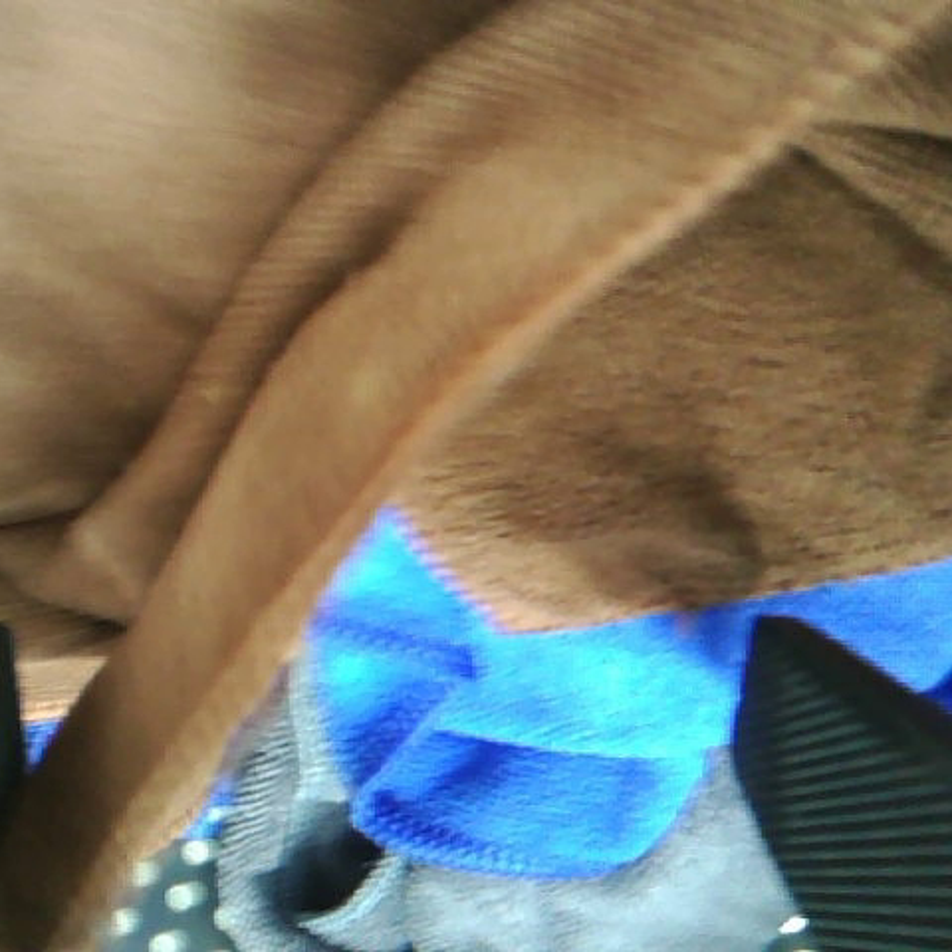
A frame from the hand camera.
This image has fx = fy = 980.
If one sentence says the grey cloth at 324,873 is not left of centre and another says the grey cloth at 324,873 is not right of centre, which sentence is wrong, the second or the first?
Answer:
The first
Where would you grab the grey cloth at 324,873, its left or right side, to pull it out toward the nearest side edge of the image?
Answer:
Left
